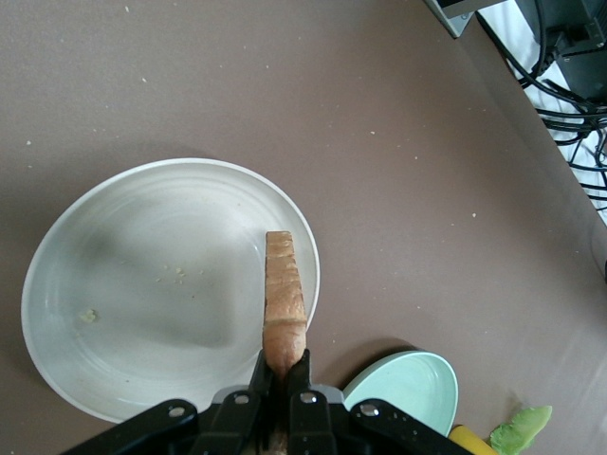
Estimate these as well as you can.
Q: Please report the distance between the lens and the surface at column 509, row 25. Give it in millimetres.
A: 374
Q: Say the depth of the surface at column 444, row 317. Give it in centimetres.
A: 43.6
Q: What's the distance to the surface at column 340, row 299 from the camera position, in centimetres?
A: 35.1
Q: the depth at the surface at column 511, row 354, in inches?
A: 21.0
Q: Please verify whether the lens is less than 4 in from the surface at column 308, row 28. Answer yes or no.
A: no
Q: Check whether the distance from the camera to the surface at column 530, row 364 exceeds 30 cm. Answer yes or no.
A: yes
